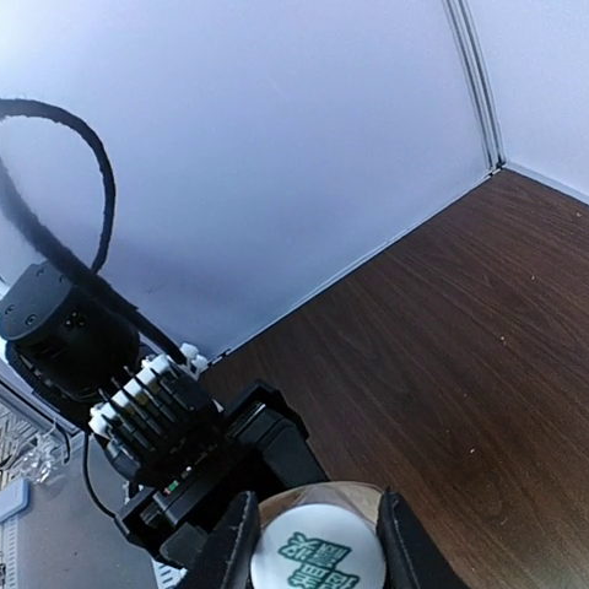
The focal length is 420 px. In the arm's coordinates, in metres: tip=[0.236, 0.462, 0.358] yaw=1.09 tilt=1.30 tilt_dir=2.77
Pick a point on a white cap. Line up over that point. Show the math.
White cap: pixel (318, 545)
Where the gripper would land: (318, 515)
Gap right in the picture ≈ 0.005 m
Gap up in the picture ≈ -0.011 m
Picture right, in the arm's axes = (cos(yaw), sin(yaw)) = (cos(1.09), sin(1.09)) = (0.462, 0.887)
Picture up, in the arm's axes = (-sin(yaw), cos(yaw)) = (-0.887, 0.462)
Move = gap right × picture right + gap up × picture up = 0.005 × (0.462, 0.887) + (-0.011) × (-0.887, 0.462) = (0.012, -0.001) m
Target = tip + move = (0.236, 0.462) + (0.012, -0.001) = (0.248, 0.461) m
Length of the move = √(0.012² + (-0.001)²) = 0.012 m
Lined up to begin with (within 0.02 m)? 0.012 < 0.02, so yes
